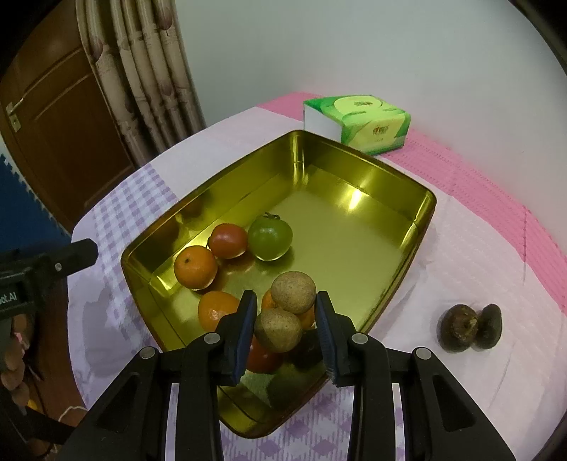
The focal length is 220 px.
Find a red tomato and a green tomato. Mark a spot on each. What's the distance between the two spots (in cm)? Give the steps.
Red tomato: pixel (228, 240), depth ≈ 17.7 cm
Green tomato: pixel (270, 237), depth ≈ 17.2 cm
Offset in the image plane ≈ 3.5 cm
Depth offset = 17.7 - 17.2 = 0.5 cm
Straight-line distance = sqrt(offset in the image plane^2 + depth offset^2) = sqrt(3.5^2 + 0.5^2) = 3.5 cm
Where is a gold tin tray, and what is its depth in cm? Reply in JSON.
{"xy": [356, 155], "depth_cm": 20.4}
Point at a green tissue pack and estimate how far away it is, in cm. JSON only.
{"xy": [358, 122], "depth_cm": 22.3}
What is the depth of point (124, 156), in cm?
89.4
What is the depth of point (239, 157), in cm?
29.2
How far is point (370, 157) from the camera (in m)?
0.20
